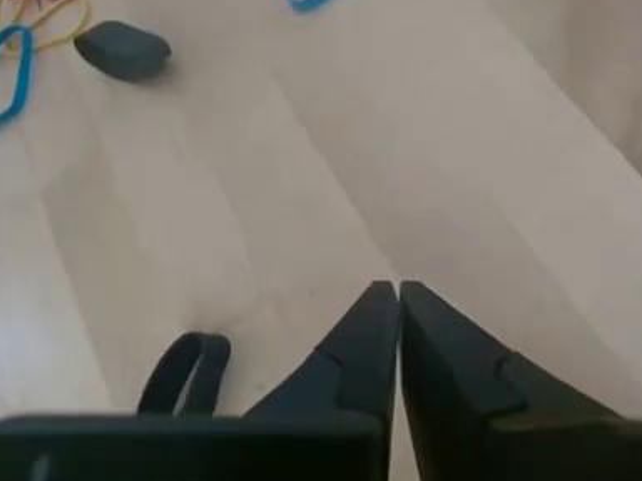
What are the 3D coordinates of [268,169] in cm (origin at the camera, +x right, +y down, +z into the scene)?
(-2.3, -3.2, 24.6)

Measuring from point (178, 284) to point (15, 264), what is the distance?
4.13 inches

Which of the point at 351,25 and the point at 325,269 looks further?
the point at 351,25

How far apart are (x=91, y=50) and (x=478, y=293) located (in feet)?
0.752

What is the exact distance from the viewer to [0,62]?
1.105 feet

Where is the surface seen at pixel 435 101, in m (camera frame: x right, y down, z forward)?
(0.048, -0.058, 0.223)

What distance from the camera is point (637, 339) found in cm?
17.6

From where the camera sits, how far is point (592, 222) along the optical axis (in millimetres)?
189

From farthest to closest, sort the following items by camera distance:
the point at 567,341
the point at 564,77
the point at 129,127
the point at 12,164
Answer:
the point at 12,164
the point at 129,127
the point at 564,77
the point at 567,341

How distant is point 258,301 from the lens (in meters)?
0.233

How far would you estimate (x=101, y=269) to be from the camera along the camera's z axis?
0.270 metres

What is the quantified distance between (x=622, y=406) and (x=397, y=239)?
0.097 m

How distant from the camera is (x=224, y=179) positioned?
0.833 ft

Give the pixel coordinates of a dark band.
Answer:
[183,376]

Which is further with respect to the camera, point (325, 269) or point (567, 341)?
point (325, 269)

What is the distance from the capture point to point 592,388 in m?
0.178

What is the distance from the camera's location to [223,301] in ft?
0.786

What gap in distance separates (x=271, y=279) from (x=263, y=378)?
4.1cm
